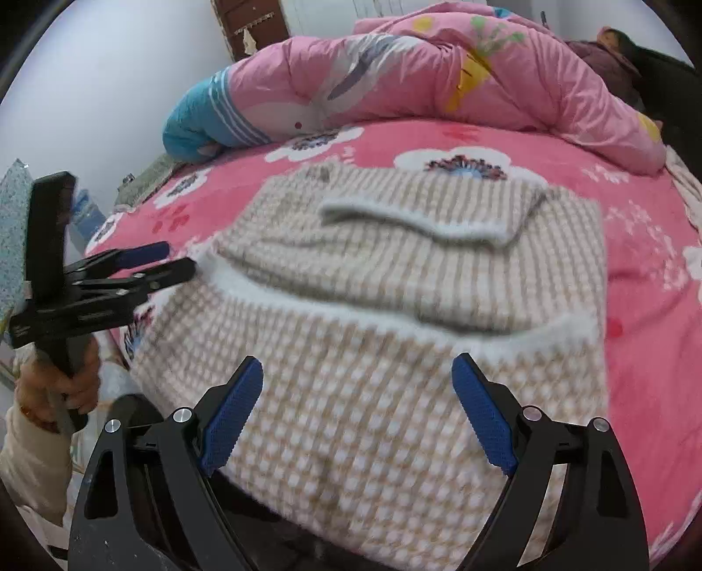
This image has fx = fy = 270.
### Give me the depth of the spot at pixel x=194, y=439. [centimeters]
6.1 centimeters

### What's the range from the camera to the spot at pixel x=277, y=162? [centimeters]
55.2 centimeters

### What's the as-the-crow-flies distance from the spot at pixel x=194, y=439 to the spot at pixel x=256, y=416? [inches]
4.4 inches

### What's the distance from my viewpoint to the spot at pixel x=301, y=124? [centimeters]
63.6 centimeters

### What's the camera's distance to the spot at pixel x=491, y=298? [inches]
6.8 inches

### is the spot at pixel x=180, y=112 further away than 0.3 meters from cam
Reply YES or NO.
YES

